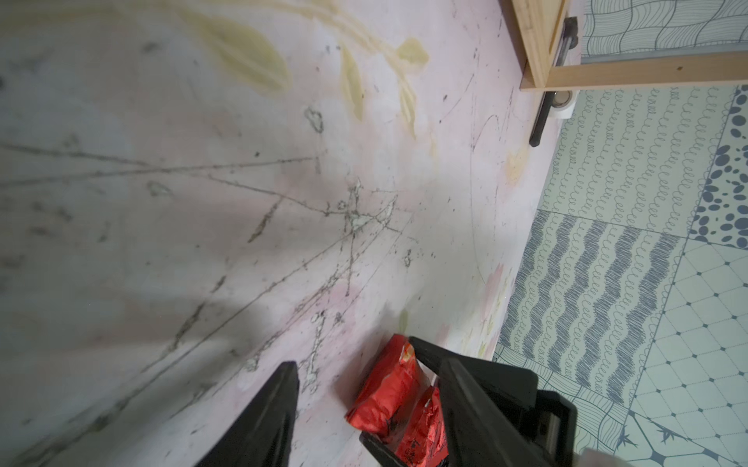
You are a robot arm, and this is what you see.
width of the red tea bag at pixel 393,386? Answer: Around 33 mm.
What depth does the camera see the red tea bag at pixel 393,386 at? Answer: Around 157 mm.
